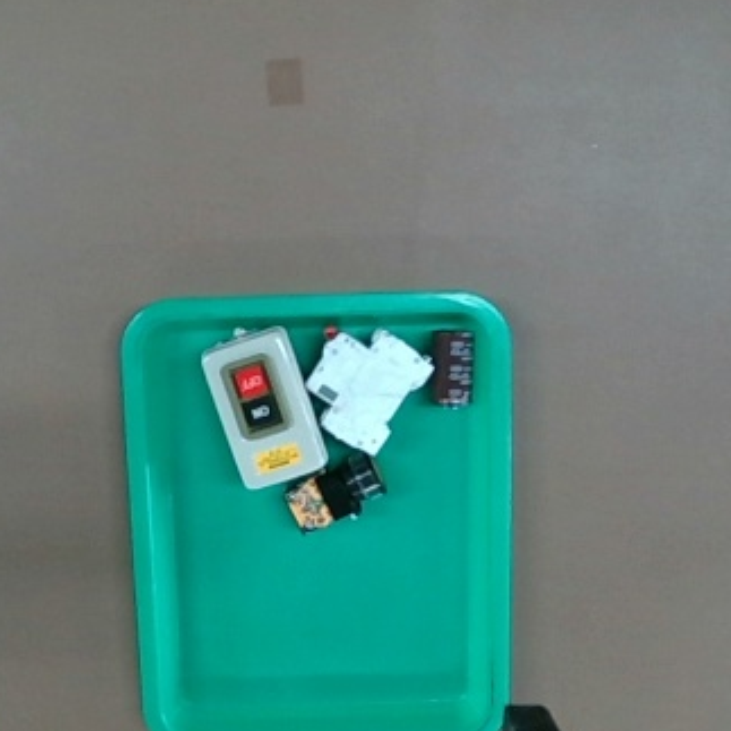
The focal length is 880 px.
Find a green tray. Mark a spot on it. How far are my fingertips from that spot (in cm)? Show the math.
Where the fingertips would meet: at (248, 726), depth ≈ 16.4 cm
Green tray: at (320, 632), depth ≈ 65.2 cm
Ahead = object depth - fingertip depth = 65.2 - 16.4 = 48.8 cm
Right of the fingertips ≈ 2.3 cm
Down from the fingertips ≈ 11.5 cm
Straight-line distance = sqrt(ahead^2 + right^2 + down^2) = sqrt(48.8^2 + 2.3^2 + 11.5^2) = 50.2 cm
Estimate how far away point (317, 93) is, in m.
0.59
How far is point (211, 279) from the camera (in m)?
0.61
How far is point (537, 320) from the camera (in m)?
0.61
